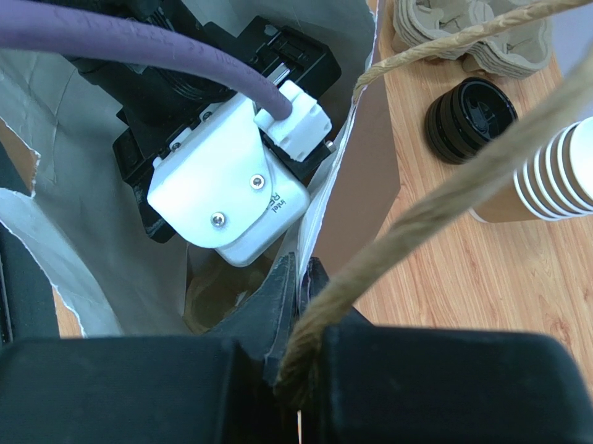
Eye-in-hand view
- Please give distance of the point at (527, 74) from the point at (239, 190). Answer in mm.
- Around 499 mm.
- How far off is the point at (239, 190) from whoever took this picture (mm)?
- Around 145 mm.
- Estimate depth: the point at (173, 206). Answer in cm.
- Around 14.6 cm.
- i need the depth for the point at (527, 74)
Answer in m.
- Around 0.495 m.
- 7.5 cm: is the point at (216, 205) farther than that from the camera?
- Yes.
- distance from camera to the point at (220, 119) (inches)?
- Around 5.7 in.
